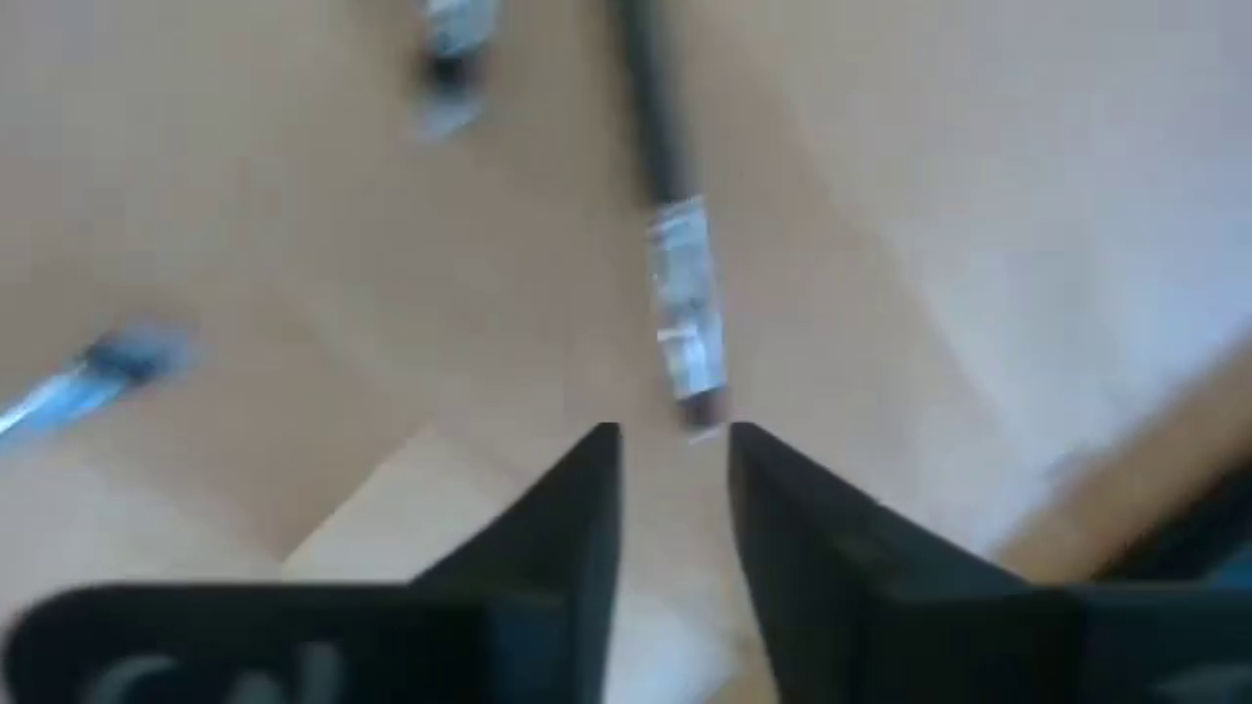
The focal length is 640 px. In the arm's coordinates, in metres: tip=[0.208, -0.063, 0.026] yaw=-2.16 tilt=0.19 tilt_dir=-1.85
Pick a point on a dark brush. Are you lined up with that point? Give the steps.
Dark brush: at (679, 313)
Going straight down, the gripper lands at: (642, 386)
Gap right in the picture ≈ 0.008 m
Gap up in the picture ≈ 0.016 m
Picture right, in the arm's axes = (cos(yaw), sin(yaw)) = (cos(-2.16), sin(-2.16)) = (-0.556, -0.831)
Picture up, in the arm's axes = (-sin(yaw), cos(yaw)) = (0.831, -0.556)
Move = gap right · picture right + gap up · picture up = 0.008 · (-0.556, -0.831) + 0.016 · (0.831, -0.556) = (0.009, -0.016) m
Goal = tip + move = (0.208, -0.063) + (0.009, -0.016) = (0.217, -0.079) m
Length of the move = √(0.009² + (-0.016)²) = 0.018 m
Lined up (within 0.02 m)? 0.018 < 0.02, so yes
